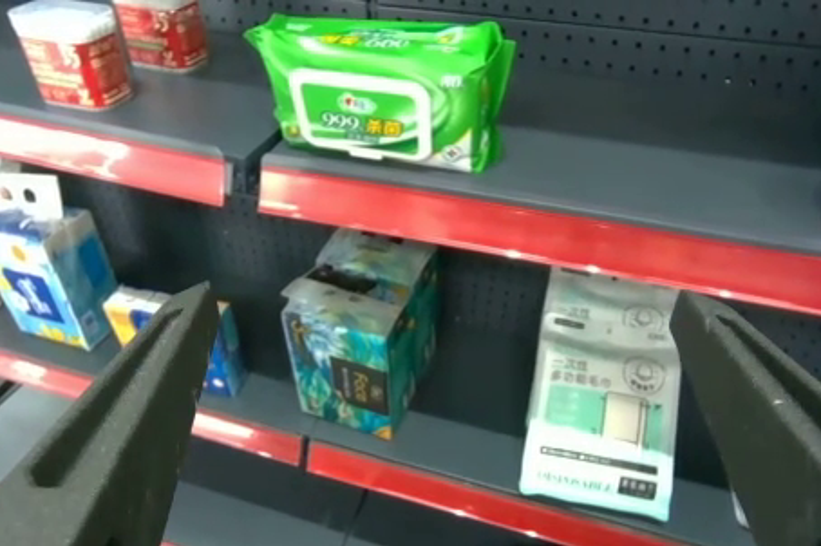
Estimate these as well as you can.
Q: Which side should I shove the white-and-green pack seen at (608, 373) from, right or left, so it slides out of the frame across the more distant side edge?
A: Right.
Q: If a depth image from this camera shows near things brighter, would the green wipes pack seen at (387, 84) appear darker than the white-and-green pack seen at (608, 373)?
A: No.
Q: If the photo were a map with north at the top, would the green wipes pack seen at (387, 84) be south of the white-and-green pack seen at (608, 373)?
A: No.
Q: Which side of the white-and-green pack seen at (608, 373), left or right in the camera view, faces away from the green wipes pack seen at (387, 84)?
A: Right.
